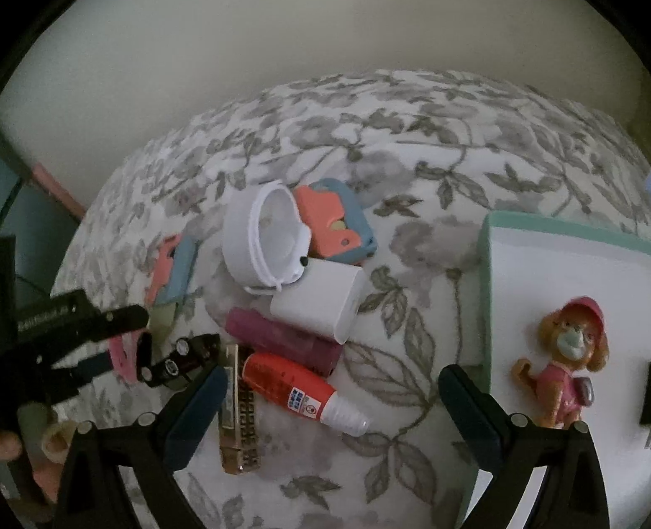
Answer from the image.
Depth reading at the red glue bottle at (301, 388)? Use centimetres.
12.1
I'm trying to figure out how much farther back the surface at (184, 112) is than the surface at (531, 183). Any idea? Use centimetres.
32.4
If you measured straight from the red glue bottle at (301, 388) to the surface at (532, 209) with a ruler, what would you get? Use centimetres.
20.9
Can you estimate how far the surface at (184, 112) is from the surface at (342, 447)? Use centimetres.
70.1
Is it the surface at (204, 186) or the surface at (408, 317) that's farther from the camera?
surface at (204, 186)
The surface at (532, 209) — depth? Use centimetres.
15.1
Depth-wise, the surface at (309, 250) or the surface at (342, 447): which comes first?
surface at (342, 447)
